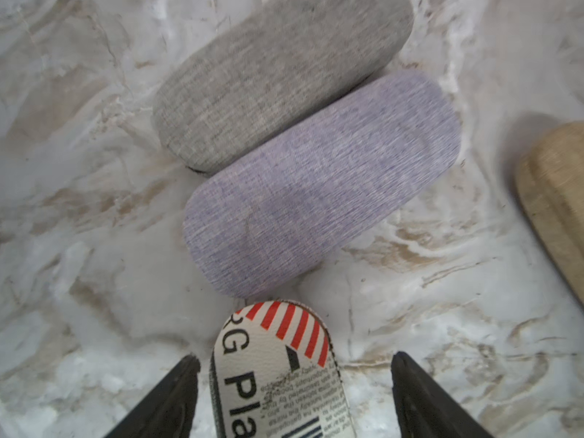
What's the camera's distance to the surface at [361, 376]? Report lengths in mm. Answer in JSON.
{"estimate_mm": 136}
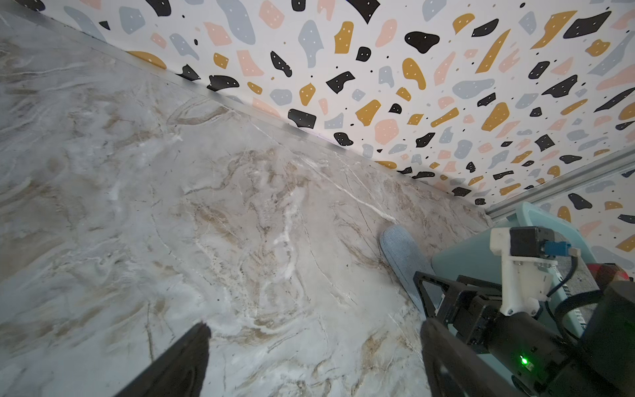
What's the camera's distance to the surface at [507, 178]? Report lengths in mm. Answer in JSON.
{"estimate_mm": 585}
